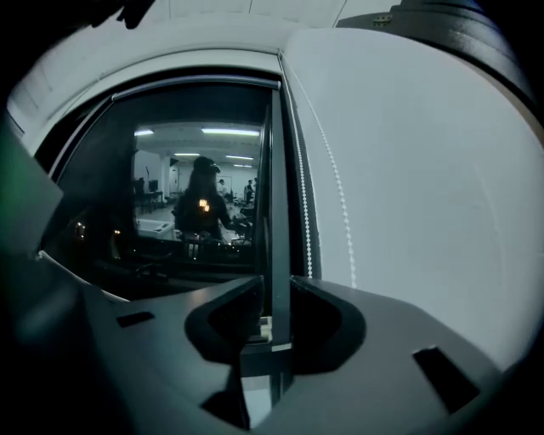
Need depth of the spot at (391, 221) from the camera. Reply in plain English.
=> Approximately 8.6 cm.
